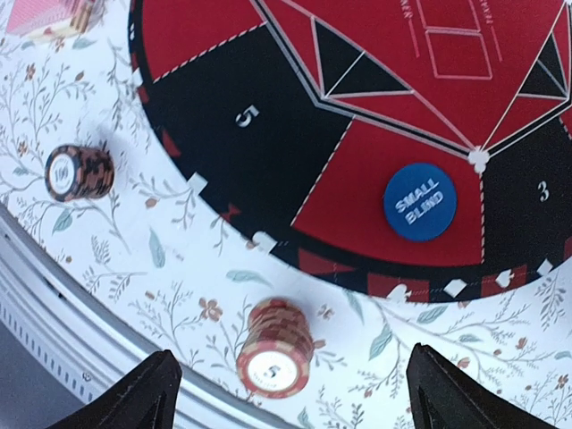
| the spot at pixel (357, 409) depth estimate | 7.9in |
| further back: the spot at pixel (478, 53) or the spot at pixel (149, 295) | The spot at pixel (149, 295) |
| the spot at pixel (477, 311) depth from viewpoint | 7.3in |
| depth of the spot at pixel (500, 107) | 6.6in |
| depth to the spot at pixel (130, 22) | 7.3in |
| lens-to-spot at pixel (139, 235) distance | 8.0in |
